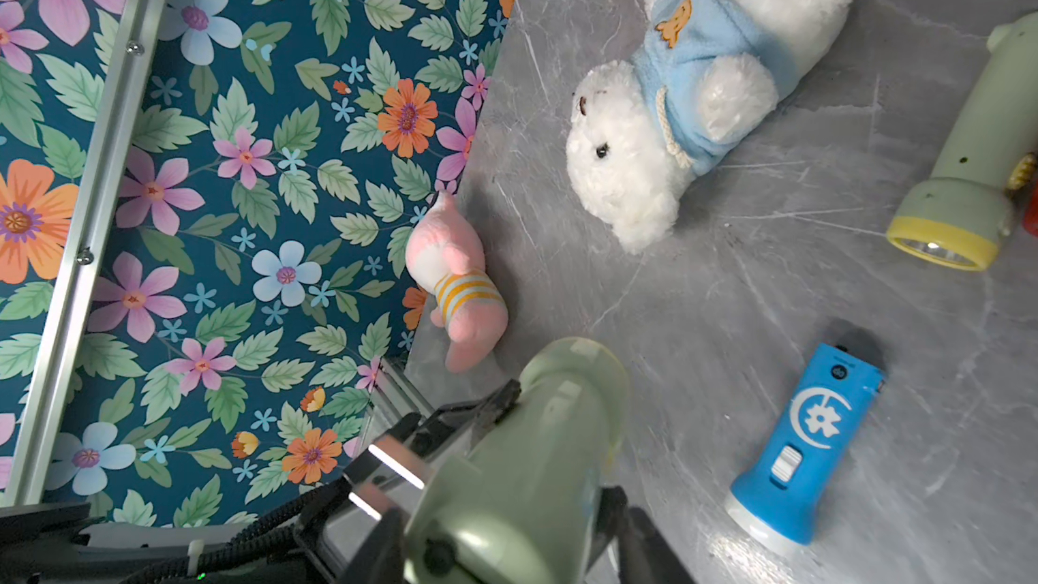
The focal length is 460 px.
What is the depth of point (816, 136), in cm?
32.2
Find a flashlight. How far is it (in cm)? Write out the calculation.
Pixel: (521, 498)
Endpoints: (432, 475), (595, 521)
Size in pixels = sqrt((595 - 432)**2 + (521 - 475)**2) = 169 px
Physical size ~ 3.9 cm
Distance from the camera = focal length * physical size / size in pixels = 460 * 3.9 / 169 = 10.6 cm
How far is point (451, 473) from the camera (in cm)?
10.3
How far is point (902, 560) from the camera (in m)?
0.25
